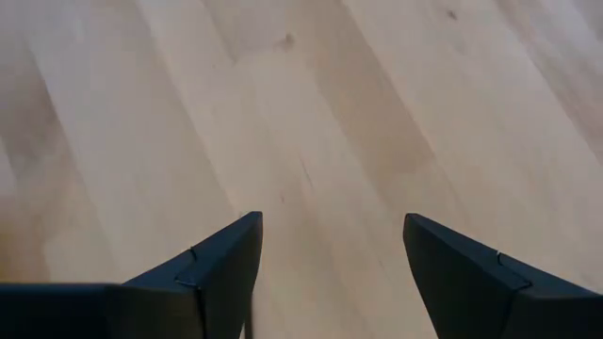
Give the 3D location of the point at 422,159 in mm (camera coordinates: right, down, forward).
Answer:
(81, -9, 209)

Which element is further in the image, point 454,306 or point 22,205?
point 22,205

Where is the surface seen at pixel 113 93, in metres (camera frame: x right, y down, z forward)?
(-0.147, -0.061, 0.232)

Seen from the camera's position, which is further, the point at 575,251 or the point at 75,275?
the point at 75,275

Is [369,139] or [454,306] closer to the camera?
[454,306]

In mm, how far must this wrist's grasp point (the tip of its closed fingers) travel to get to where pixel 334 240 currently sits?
101

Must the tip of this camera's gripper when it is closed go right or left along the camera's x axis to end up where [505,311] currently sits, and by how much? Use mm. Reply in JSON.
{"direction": "right", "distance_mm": 30}

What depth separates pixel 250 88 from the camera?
22.4 centimetres

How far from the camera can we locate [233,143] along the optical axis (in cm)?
22.0

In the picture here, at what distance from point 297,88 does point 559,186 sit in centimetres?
18.9

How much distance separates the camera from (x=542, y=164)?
0.203 meters

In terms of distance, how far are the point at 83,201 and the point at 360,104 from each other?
0.215 metres

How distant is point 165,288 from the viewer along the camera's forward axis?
0.186ft

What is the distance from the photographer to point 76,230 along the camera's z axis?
0.221m

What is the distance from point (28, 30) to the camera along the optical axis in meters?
0.244

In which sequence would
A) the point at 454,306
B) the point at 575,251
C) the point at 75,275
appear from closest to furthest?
the point at 454,306
the point at 575,251
the point at 75,275

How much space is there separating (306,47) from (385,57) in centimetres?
5.8

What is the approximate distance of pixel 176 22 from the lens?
0.772 ft

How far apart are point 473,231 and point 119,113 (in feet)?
0.879

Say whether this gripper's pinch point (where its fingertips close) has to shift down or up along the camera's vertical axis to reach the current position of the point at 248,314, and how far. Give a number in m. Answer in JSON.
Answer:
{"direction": "down", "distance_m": 0.077}

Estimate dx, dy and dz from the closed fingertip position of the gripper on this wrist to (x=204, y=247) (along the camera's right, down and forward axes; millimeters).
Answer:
(-35, 0, -33)

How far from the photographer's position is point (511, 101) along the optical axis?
209mm

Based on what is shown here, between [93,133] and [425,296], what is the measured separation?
24.9cm

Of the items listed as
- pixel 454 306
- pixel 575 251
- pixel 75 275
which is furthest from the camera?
pixel 75 275

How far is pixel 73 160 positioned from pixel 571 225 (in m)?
0.353

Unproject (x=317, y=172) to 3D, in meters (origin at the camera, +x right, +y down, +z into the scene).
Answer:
(0.009, 0.000, 0.213)

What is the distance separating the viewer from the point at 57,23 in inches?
9.57
